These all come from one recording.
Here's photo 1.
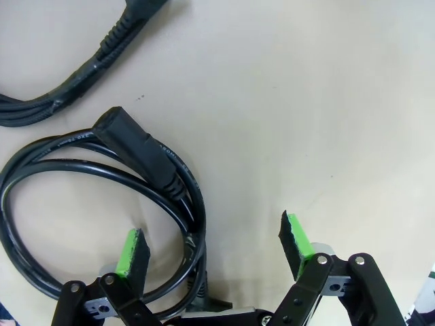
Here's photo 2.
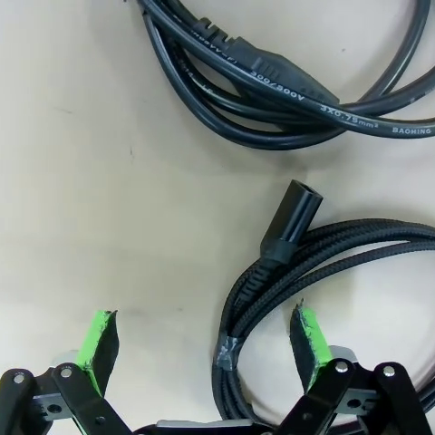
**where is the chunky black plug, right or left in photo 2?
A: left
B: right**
B

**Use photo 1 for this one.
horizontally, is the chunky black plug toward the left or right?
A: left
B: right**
A

